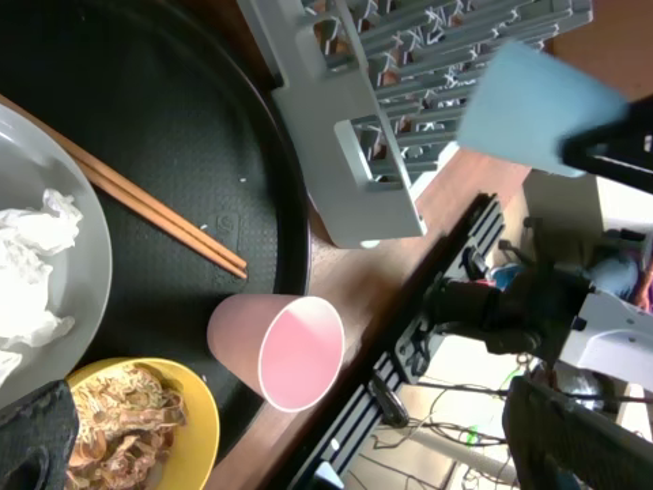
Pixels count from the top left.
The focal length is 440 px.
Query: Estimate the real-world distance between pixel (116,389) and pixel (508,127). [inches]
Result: As the crow flies, pixel (116,389) to pixel (508,127) is 12in.
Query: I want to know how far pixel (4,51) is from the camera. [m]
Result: From the lens, pixel (4,51) is about 0.23m away.
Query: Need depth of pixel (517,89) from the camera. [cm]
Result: The z-distance from the camera to pixel (517,89) is 30cm.
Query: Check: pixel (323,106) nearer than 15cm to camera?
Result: no
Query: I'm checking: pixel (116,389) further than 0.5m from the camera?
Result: no
